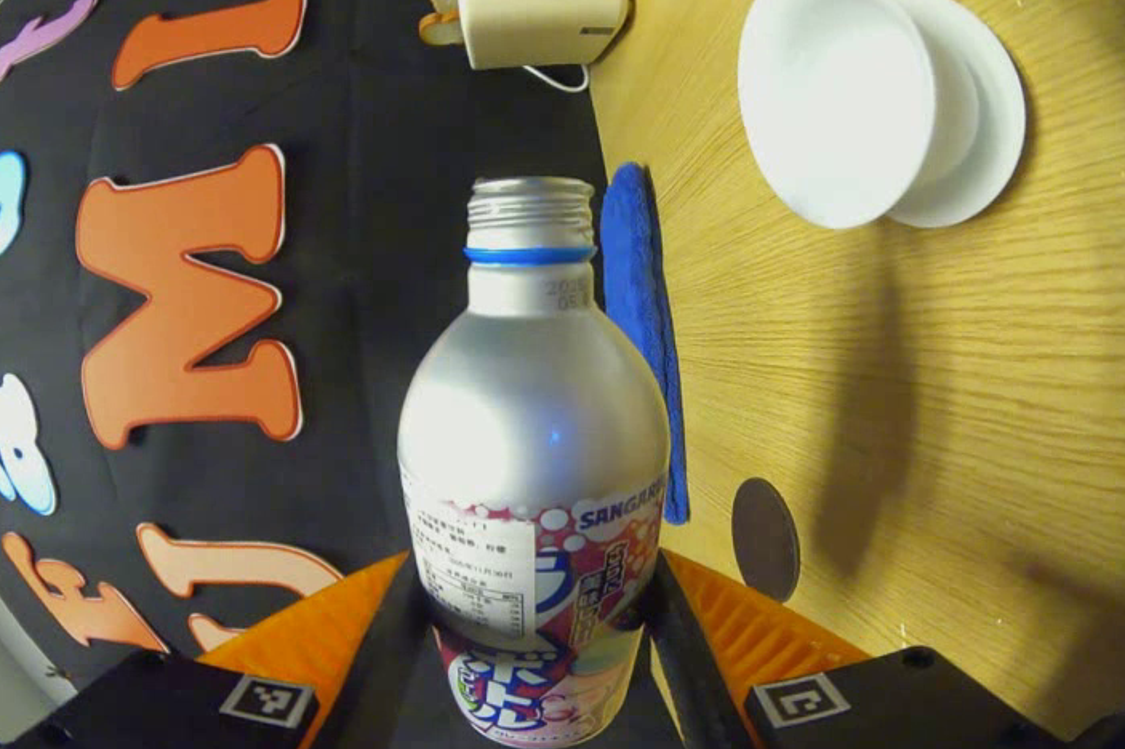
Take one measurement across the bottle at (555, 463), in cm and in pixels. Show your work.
Real span: about 5.6 cm
Endpoints: (400, 463), (666, 463)
Apparent span = 666 - 400 = 266 px
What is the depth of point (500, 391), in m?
0.096
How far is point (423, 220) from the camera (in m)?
0.562
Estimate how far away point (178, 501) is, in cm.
54.6
